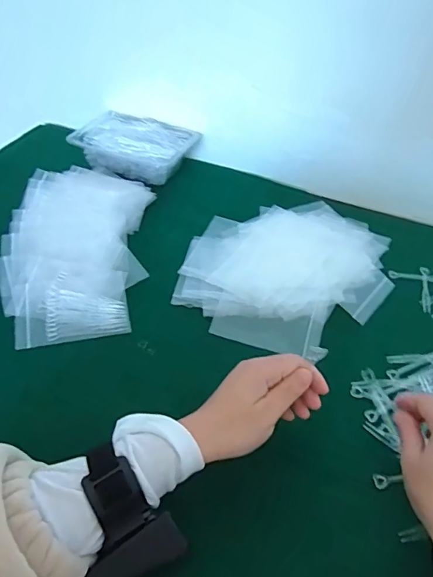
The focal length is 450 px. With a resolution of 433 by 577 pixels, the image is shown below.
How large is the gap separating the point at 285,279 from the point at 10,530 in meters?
0.376

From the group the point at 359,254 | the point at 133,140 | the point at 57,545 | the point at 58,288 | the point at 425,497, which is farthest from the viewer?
the point at 133,140

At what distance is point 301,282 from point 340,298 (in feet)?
0.163

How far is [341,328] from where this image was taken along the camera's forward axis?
0.524m

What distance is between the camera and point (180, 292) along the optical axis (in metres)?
0.542

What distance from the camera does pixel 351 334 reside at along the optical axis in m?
0.521

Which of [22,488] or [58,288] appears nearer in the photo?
[22,488]

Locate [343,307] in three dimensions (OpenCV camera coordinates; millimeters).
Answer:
(151, 23, 540)

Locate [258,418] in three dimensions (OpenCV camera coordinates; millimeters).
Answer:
(33, 104, 362)

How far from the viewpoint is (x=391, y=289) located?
56.2 cm

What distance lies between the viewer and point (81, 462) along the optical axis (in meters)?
0.342

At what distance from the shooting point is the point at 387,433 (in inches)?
17.09

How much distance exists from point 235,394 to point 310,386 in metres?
0.066

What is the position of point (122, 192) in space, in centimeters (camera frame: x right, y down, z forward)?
(-13.1, -13.4, 63.0)

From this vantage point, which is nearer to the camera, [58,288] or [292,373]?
[292,373]

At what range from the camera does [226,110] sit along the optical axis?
0.926 m

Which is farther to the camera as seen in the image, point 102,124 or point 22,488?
point 102,124

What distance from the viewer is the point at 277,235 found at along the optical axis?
0.602 m

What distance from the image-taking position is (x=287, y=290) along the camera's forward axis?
0.537 meters

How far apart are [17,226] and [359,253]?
43.1 cm

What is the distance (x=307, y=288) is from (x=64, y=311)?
0.920 feet

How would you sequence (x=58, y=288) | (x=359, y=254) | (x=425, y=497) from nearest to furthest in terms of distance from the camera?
(x=425, y=497) → (x=58, y=288) → (x=359, y=254)
